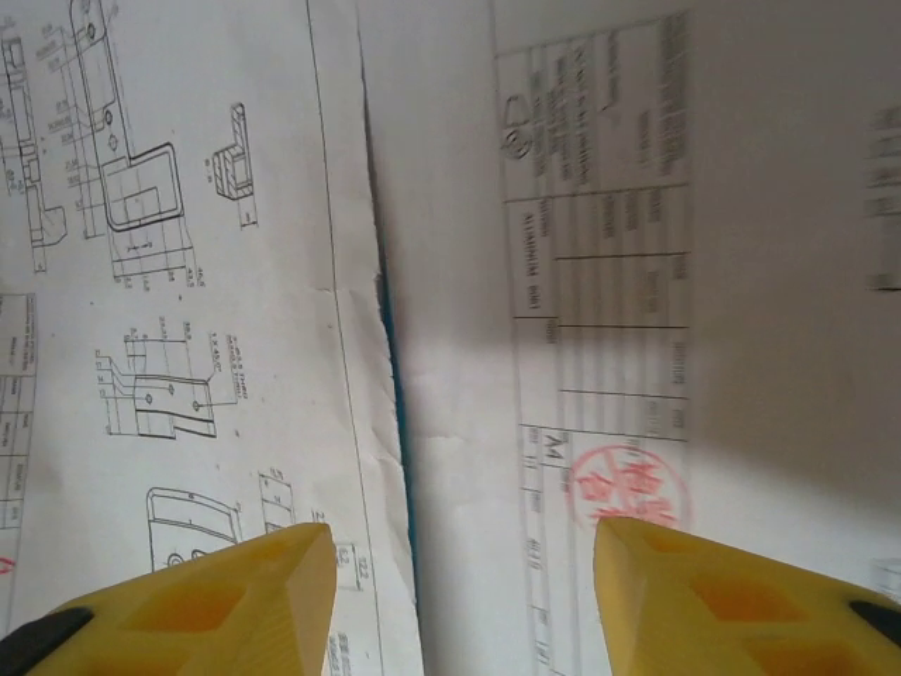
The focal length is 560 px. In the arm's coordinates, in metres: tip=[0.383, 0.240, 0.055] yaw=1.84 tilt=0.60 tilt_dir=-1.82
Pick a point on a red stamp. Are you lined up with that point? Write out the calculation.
Red stamp: at (617, 479)
Spot straight below the gripper: (543, 473)
Offset right in the image ≈ 0.016 m
Offset up in the image ≈ 0.002 m
Image right, in the arm's axes = (cos(yaw), sin(yaw)) = (cos(1.84), sin(1.84)) = (-0.266, 0.964)
Image up, in the arm's axes = (-sin(yaw), cos(yaw)) = (-0.964, -0.266)
Move = offset right * image right + offset up * image up = 0.016 * (-0.266, 0.964) + 0.002 * (-0.964, -0.266) = (-0.006, 0.015) m
Target = tip + move = (0.383, 0.240) + (-0.006, 0.015) = (0.377, 0.255) m
Length of the move = sqrt((-0.006)^2 + 0.015^2) = 0.016 m
Lined up (within 0.02 m)? 0.016 < 0.02, so yes
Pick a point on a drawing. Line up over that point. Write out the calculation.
Drawing: at (232, 172)
Spot straight below the gripper: (543, 473)
Offset right in the image ≈ -0.086 m
Offset up in the image ≈ 0.071 m
Image right, in the arm's axes = (cos(yaw), sin(yaw)) = (cos(1.84), sin(1.84)) = (-0.266, 0.964)
Image up, in the arm's axes = (-sin(yaw), cos(yaw)) = (-0.964, -0.266)
Move = offset right * image right + offset up * image up = -0.086 * (-0.266, 0.964) + 0.071 * (-0.964, -0.266) = (-0.046, -0.102) m
Target = tip + move = (0.383, 0.240) + (-0.046, -0.102) = (0.337, 0.138) m
Length of the move = sqrt((-0.046)^2 + (-0.102)^2) = 0.112 m
Lined up before the move (within 0.02 m)? 0.112 >= 0.02, so no
